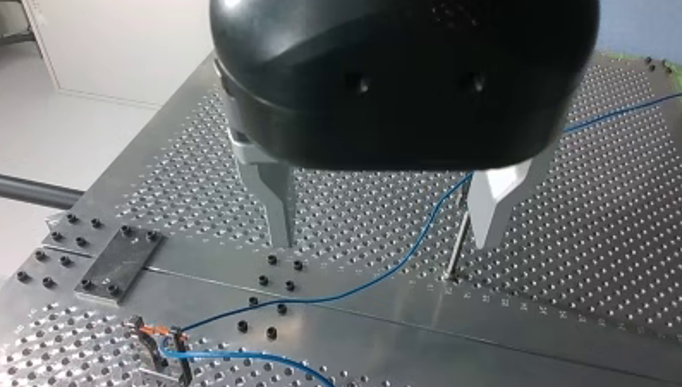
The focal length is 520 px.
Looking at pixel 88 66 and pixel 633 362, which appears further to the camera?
pixel 88 66

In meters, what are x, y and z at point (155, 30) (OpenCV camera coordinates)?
(-0.614, -0.540, 1.764)

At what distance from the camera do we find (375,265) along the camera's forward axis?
1.917 ft

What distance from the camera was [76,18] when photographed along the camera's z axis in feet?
5.911

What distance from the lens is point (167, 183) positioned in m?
0.672

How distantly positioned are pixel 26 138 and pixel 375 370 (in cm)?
178.1

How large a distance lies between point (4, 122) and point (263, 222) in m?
1.704

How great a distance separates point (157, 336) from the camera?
0.331 m

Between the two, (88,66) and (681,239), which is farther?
(88,66)

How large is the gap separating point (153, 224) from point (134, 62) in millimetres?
1439

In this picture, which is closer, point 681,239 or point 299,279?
point 299,279

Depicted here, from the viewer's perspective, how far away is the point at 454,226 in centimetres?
63.9

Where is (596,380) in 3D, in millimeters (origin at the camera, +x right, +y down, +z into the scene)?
(243, 178, 489)

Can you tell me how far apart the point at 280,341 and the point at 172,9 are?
4.840 feet

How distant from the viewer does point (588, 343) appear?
1.709 ft

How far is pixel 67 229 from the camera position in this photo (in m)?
0.602

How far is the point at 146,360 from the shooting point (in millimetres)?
354

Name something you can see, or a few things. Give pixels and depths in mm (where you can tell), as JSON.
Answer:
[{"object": "thin blue cable", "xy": [416, 246]}, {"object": "thin post", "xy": [457, 248], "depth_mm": 548}, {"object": "perforated table", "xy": [629, 215], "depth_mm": 667}, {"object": "small dark connector", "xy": [184, 363], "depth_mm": 344}]
